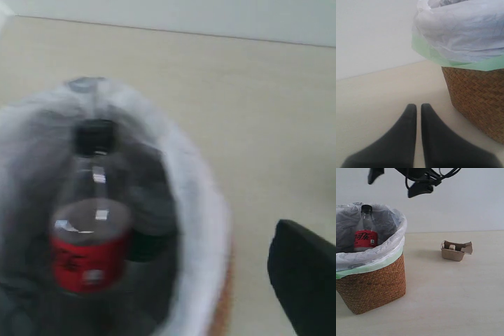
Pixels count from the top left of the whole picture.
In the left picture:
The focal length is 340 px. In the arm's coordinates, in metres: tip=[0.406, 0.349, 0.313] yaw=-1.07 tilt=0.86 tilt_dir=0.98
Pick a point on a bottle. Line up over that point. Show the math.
Bottle: at (88, 237)
Where the gripper would land: (193, 262)
Offset right in the image ≈ -0.094 m
Offset up in the image ≈ 0.023 m
Image right, in the arm's axes = (cos(yaw), sin(yaw)) = (cos(-1.07), sin(-1.07)) = (0.480, -0.877)
Image up, in the arm's axes = (-sin(yaw), cos(yaw)) = (0.877, 0.480)
Move = offset right × image right + offset up × image up = -0.094 × (0.480, -0.877) + 0.023 × (0.877, 0.480) = (-0.025, 0.093) m
Goal = tip + move = (0.406, 0.349) + (-0.025, 0.093) = (0.381, 0.442) m
Length of the move = √((-0.025)² + 0.093²) = 0.096 m
Already lined up (within 0.02 m)? 0.096 ≥ 0.02, so no
